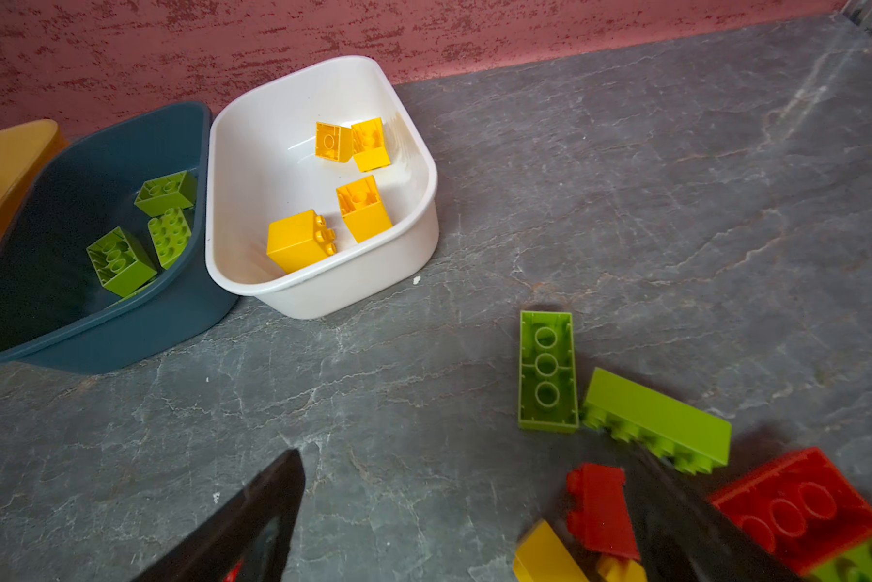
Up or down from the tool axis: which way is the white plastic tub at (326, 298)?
Down
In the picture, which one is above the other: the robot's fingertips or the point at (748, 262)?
The point at (748, 262)
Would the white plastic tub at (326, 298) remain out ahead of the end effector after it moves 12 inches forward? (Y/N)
N
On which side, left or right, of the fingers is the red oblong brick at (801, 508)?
Right
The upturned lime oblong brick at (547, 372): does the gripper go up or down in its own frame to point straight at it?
Down
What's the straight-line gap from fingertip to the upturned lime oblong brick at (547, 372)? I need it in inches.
4.6 inches
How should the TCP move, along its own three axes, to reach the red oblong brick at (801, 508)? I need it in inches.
Right 6.0 inches, down 2.4 inches, forward 0.9 inches
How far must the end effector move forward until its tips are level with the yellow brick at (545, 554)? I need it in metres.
0.015 metres
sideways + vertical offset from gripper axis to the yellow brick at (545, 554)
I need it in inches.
Right 1.5 inches, down 3.0 inches
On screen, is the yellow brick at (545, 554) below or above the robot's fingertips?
Below
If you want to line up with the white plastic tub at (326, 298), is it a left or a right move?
Left
